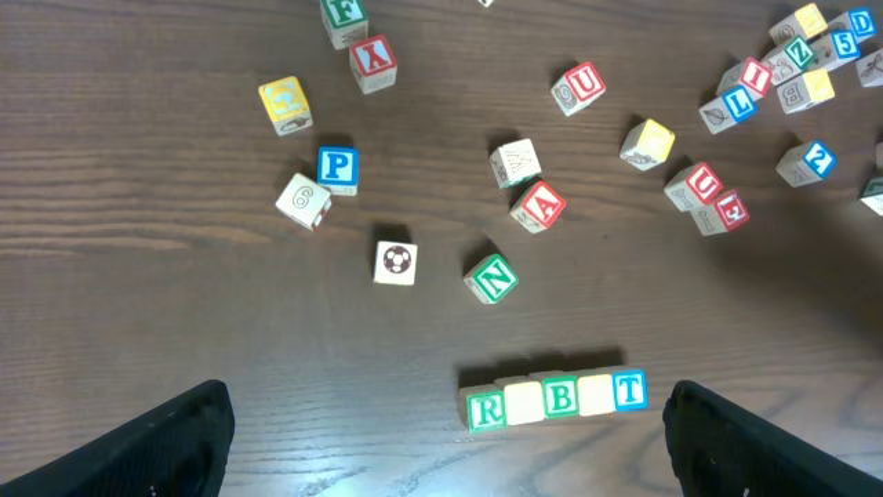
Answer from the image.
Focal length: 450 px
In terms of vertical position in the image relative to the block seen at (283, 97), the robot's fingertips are further down.
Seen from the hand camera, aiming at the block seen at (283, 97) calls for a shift up.
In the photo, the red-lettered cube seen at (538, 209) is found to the right of the gripper.
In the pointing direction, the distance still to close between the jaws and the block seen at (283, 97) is 28 cm.
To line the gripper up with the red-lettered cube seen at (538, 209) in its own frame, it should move 8 cm right and 6 cm down.
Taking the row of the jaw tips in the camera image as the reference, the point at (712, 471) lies below it.
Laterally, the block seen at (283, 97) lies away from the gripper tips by 12 cm left.
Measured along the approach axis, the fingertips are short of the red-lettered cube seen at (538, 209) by 27 cm.
